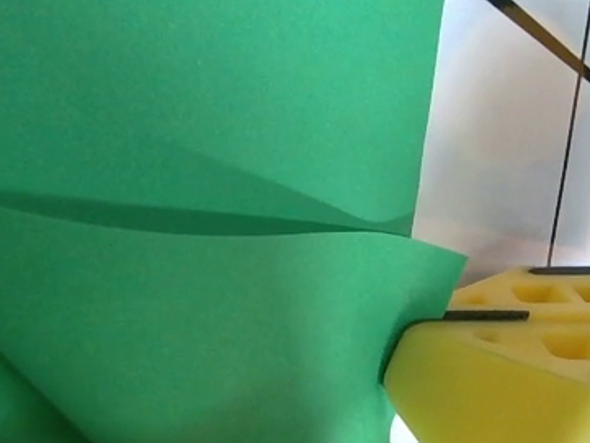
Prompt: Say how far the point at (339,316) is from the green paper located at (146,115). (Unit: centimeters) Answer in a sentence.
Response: It comes to 4.3 cm.

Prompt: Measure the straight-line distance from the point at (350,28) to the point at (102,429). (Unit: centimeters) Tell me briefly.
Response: Roughly 6.4 cm in a straight line.

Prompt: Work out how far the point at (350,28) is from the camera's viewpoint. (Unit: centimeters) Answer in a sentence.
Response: The point at (350,28) sits about 9.7 cm away.

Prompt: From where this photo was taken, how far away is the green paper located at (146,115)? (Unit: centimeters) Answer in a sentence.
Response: That's 6.9 cm.

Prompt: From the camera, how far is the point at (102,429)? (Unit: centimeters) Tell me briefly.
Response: Maybe 6.8 cm.

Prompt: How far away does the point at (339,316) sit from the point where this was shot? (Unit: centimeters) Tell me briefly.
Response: Approximately 9.7 cm.

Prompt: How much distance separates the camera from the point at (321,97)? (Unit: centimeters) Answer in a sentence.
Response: It's 9.4 cm away.

